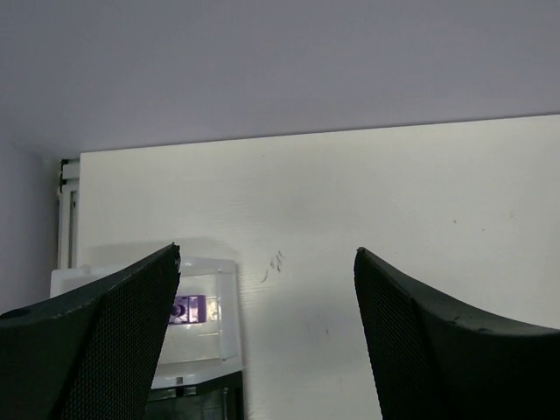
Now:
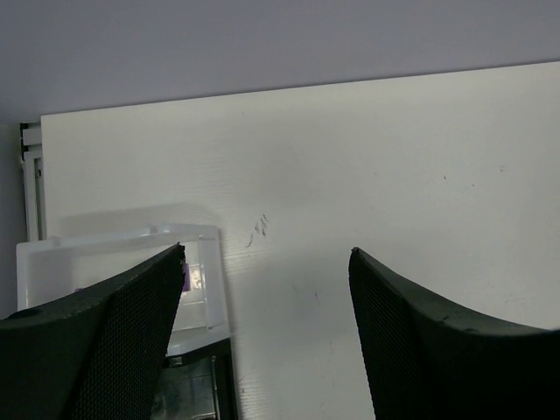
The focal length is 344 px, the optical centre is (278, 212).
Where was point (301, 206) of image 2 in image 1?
[315, 244]
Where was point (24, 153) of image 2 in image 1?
[62, 186]
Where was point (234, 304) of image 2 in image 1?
[247, 338]
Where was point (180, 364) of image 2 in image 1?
[194, 394]
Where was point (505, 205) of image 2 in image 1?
[515, 249]
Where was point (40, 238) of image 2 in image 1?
[70, 266]
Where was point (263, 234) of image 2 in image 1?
[278, 270]
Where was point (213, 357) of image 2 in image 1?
[225, 389]
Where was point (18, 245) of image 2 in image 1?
[53, 272]
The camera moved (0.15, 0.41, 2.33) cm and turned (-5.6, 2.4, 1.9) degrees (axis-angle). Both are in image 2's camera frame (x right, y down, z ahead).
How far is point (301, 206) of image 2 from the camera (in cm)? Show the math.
Same point in image 1: (315, 244)
Lens distortion: small
Corrected for the turn = (315, 244) rotated by (5.6, -2.4, -1.9) degrees = (301, 209)
Parallax in y = 209 - 206 = 3 px, too small to triangulate
Depth ~ 42.2 cm
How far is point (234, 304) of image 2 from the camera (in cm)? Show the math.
Same point in image 1: (247, 338)
Lens distortion: small
Corrected for the turn = (247, 338) rotated by (5.6, -2.4, -1.9) degrees = (237, 303)
Parallax in x = 237 - 234 = 3 px, too small to triangulate
Depth ~ 39.5 cm
